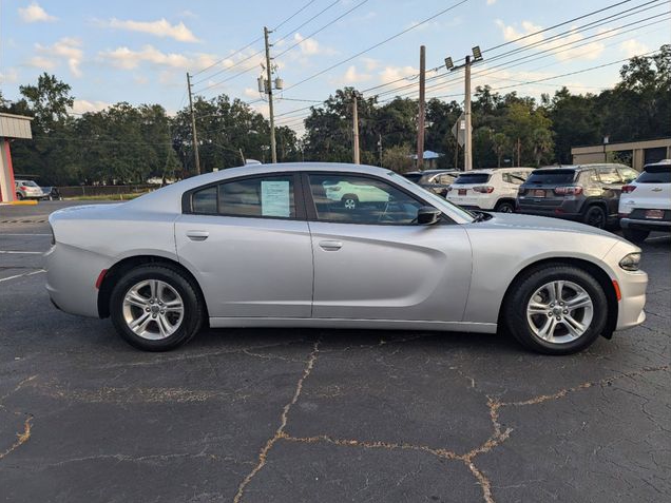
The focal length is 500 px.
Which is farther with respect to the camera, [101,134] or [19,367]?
[101,134]

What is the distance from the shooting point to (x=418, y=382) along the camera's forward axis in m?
3.50

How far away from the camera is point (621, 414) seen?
3040mm

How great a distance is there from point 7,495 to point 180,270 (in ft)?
7.89

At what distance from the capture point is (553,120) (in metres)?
56.2

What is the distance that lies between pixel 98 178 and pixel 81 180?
2.02 m

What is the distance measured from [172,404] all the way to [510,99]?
239 feet

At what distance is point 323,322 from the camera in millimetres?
4023

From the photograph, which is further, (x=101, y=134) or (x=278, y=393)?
(x=101, y=134)

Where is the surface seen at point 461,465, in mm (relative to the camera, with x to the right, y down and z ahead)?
(647, 1098, 2579)

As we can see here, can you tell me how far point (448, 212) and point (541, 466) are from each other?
6.69 ft

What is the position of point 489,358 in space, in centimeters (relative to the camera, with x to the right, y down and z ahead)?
(119, 83, 390)

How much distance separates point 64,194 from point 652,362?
54.5 meters

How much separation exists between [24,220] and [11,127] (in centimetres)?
1081

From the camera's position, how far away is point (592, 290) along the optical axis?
3851 mm

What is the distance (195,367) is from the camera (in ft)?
12.5

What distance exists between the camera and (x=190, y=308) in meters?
4.01

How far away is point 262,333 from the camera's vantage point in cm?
451

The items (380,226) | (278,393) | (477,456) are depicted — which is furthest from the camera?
(380,226)

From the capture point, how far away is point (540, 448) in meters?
2.71

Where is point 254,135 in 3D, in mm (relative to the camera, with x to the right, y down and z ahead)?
(-11837, -17020, 73767)

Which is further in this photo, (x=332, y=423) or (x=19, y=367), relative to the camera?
(x=19, y=367)

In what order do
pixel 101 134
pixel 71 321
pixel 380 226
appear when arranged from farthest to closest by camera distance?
pixel 101 134
pixel 71 321
pixel 380 226
